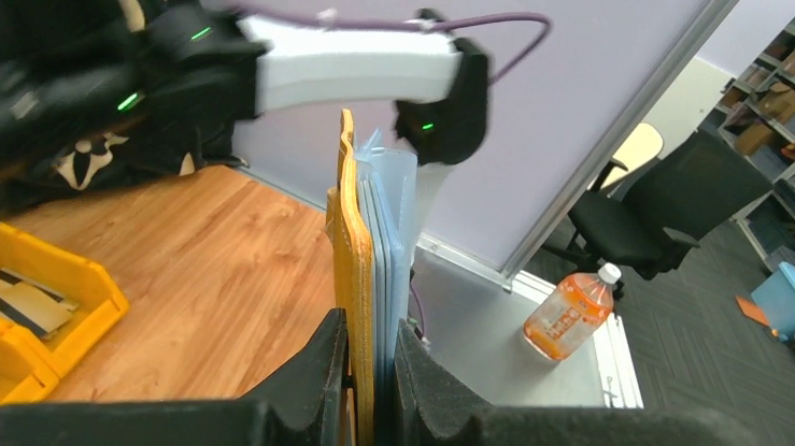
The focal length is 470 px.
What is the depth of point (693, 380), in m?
2.46
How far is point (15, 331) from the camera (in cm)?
46.5
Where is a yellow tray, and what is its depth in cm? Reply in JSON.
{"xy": [0, 246], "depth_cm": 56.1}
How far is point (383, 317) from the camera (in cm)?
10.6
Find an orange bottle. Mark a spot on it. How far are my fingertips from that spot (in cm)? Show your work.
Where the fingertips would meet: at (372, 320), depth ≈ 14.9 cm
Orange bottle: at (573, 311), depth ≈ 78.2 cm
Ahead = object depth − fingertip depth = 78.2 − 14.9 = 63.3 cm
Right of the fingertips ≈ 33.6 cm
Down from the fingertips ≈ 6.3 cm
Total distance = √(ahead² + right² + down²) = √(63.3² + 33.6² + 6.3²) = 71.9 cm
